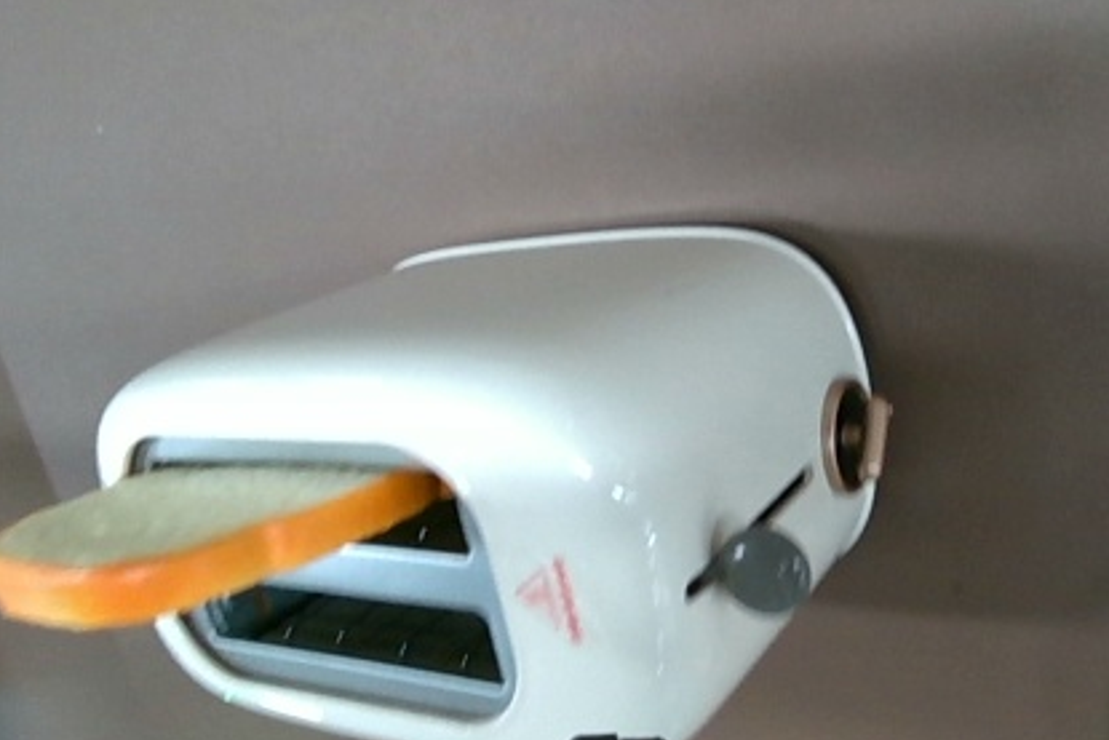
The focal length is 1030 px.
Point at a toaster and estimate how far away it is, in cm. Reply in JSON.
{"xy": [602, 442], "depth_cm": 24.9}
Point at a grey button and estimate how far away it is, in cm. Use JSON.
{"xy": [765, 570], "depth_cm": 25.2}
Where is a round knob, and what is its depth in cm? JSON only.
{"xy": [853, 436], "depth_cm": 33.6}
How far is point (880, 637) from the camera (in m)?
0.413
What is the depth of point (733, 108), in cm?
36.4
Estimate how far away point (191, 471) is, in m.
0.305
